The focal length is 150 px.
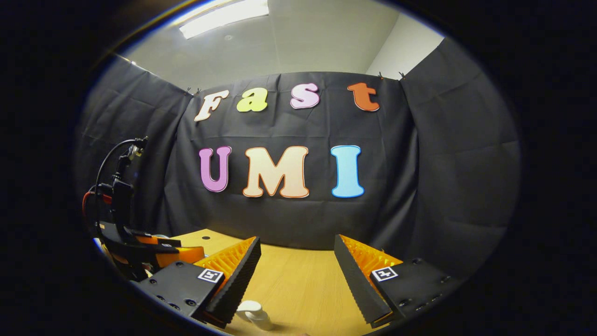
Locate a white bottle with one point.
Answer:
[254, 315]

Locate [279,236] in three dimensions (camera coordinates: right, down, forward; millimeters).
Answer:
(-110, 420, 780)

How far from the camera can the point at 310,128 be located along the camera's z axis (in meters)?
0.842

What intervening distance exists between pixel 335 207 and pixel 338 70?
2427 millimetres

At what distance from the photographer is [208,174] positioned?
84.9 cm

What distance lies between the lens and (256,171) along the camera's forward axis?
2.740 ft

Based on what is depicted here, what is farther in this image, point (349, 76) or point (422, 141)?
point (349, 76)

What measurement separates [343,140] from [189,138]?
1153 millimetres

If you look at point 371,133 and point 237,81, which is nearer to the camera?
point 371,133

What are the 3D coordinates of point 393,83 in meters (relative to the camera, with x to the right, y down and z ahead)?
(0.746, -0.794, 0.789)

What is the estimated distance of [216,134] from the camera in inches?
35.27

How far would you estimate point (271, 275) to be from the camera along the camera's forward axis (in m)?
0.473

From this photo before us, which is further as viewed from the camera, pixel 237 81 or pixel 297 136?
pixel 237 81

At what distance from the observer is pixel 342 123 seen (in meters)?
0.819

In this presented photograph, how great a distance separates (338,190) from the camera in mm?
772

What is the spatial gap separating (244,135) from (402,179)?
3.340 feet

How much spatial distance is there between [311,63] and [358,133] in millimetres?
1912

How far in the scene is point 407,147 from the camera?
740mm
